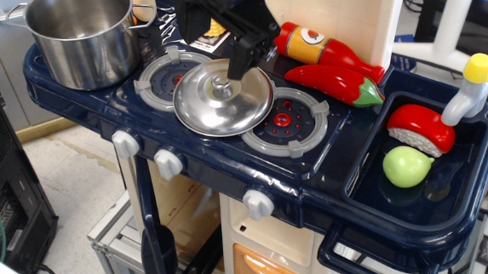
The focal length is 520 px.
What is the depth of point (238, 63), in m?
0.388
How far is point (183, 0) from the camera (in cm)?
38.7
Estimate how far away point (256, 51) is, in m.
0.380
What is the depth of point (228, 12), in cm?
36.4
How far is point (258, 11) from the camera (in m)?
0.367
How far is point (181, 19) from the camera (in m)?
0.407
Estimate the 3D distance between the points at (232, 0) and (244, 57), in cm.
4.3
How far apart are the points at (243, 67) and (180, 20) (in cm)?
6.7
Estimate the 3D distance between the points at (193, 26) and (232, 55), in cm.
5.5
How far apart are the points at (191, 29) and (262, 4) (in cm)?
7.6
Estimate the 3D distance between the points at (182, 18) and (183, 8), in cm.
1.1
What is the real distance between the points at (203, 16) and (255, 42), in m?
0.073
